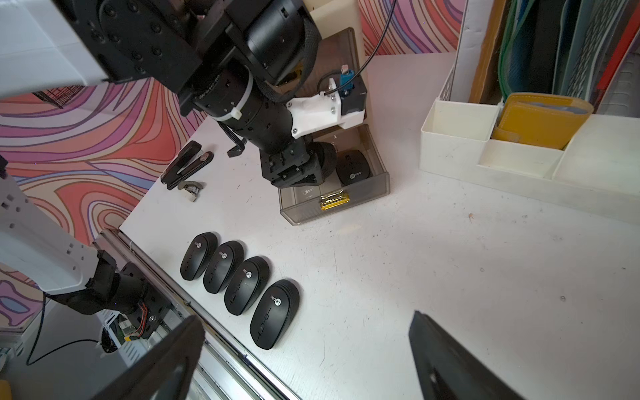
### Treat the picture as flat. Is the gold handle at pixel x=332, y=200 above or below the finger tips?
Above.

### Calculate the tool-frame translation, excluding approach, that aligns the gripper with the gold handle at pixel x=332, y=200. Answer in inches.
Right 1.5 inches and down 3.6 inches.

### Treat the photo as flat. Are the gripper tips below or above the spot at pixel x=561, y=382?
Above.

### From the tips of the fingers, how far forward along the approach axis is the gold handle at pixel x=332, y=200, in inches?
11.4 inches.

